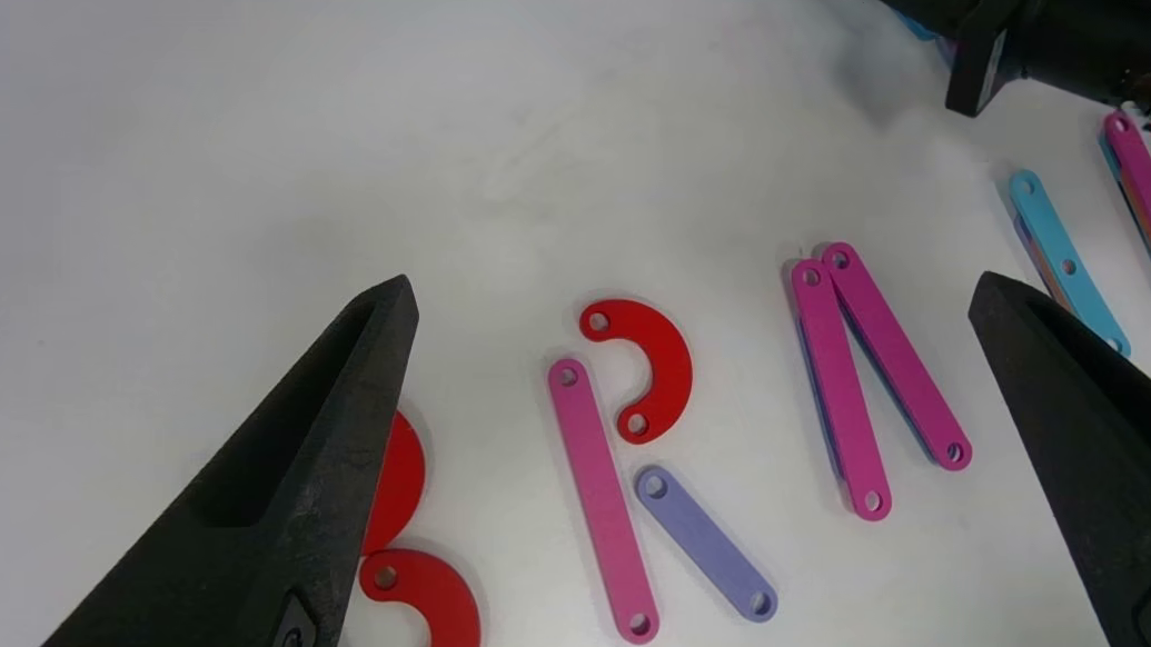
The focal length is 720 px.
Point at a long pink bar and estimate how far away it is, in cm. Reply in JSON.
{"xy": [821, 321], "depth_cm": 35.3}
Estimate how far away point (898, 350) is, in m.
0.36
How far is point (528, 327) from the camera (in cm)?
33.1
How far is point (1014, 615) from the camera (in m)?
0.36
